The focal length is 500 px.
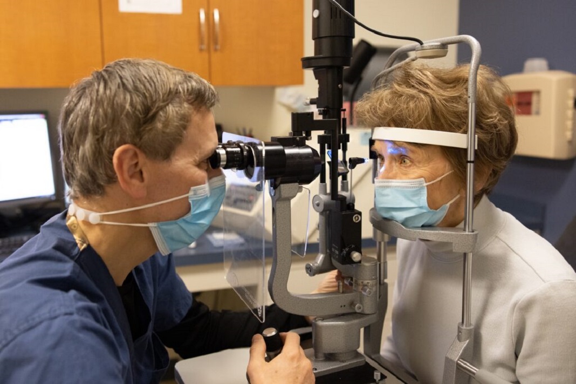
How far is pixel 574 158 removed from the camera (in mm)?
2279

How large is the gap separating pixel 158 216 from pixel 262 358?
1.15 feet

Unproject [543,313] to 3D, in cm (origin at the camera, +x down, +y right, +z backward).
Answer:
(22, 48, -94)

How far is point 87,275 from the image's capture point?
93 centimetres

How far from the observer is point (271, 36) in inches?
92.0

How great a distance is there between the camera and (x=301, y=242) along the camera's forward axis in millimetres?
1146

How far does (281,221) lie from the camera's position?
0.96m

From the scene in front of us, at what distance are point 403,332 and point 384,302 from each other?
0.15 metres

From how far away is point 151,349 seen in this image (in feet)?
3.92

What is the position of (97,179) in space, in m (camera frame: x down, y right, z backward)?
(-0.02, -0.36, -0.95)

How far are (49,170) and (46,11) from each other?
68 cm

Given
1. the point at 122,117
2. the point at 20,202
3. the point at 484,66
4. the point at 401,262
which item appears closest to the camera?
the point at 122,117

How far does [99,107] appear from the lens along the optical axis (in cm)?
91

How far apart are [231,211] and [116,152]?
33cm

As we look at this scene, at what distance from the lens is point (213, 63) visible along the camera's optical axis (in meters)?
2.27

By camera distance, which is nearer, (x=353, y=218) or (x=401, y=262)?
(x=353, y=218)

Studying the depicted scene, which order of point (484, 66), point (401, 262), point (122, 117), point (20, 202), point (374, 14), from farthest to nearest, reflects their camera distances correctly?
point (374, 14)
point (20, 202)
point (401, 262)
point (484, 66)
point (122, 117)

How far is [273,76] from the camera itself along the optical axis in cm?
238

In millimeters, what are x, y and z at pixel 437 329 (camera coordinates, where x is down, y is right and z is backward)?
(313, 341, -1149)

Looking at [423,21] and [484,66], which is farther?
[423,21]

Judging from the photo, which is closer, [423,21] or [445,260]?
[445,260]

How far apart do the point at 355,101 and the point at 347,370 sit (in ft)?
6.25

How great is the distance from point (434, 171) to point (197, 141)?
0.51m
